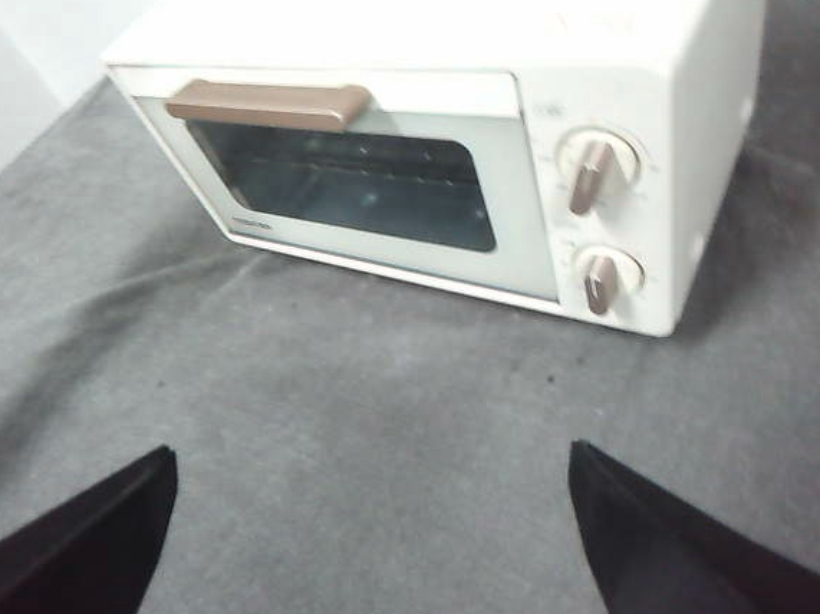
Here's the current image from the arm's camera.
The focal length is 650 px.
Gripper needs to go left or right to reach the oven?
(A) left
(B) right
Answer: (B) right
In the image seen by the wrist camera, must the arm shift upward or downward to aim at the oven?
(A) up
(B) down
Answer: (A) up
Going 570 mm along the direction the fingers point: short of the oven still?
(A) Yes
(B) No
Answer: (B) No
